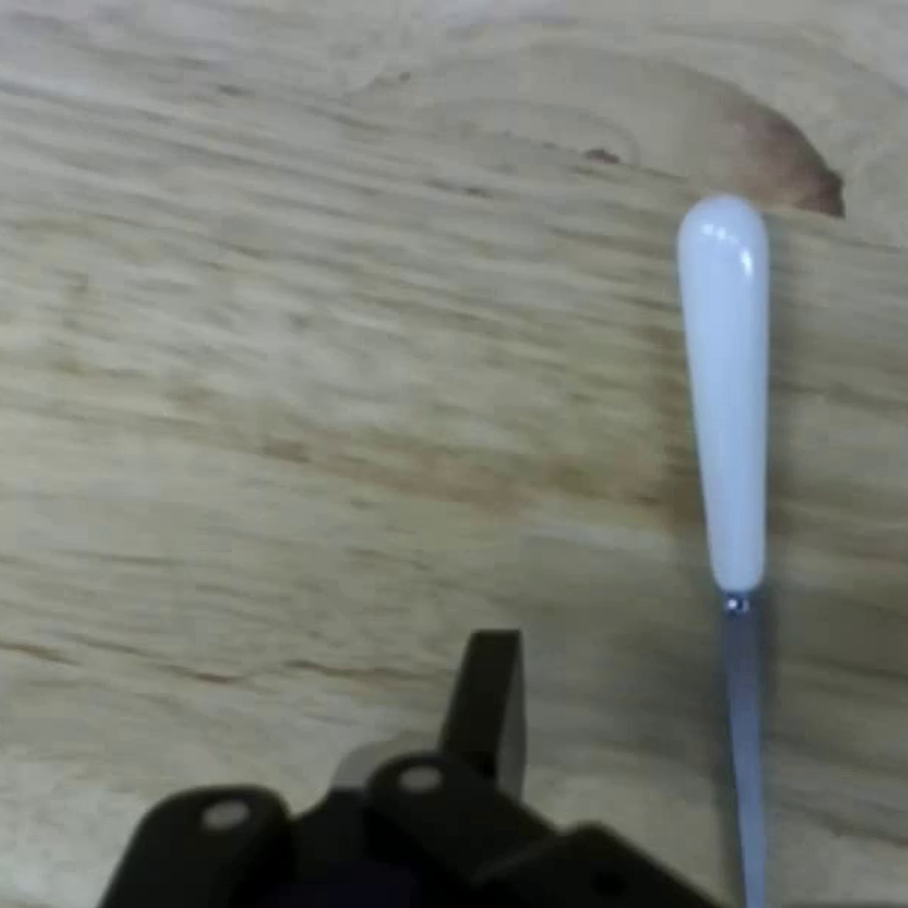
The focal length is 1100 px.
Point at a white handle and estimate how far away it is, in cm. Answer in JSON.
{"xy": [723, 233], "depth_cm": 16.1}
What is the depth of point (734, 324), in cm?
16.5
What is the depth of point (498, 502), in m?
0.182
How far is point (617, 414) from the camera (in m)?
0.177
